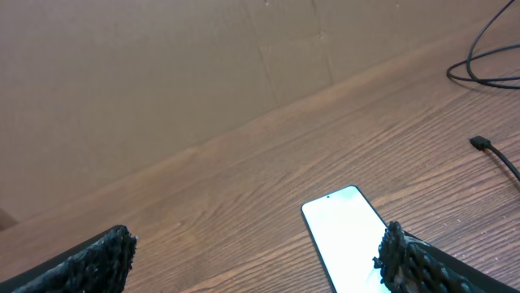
To be level with the smartphone, the gripper must still advance 16 cm.
The sideways correction needed to align the end effector with the smartphone is 10 cm to the right.
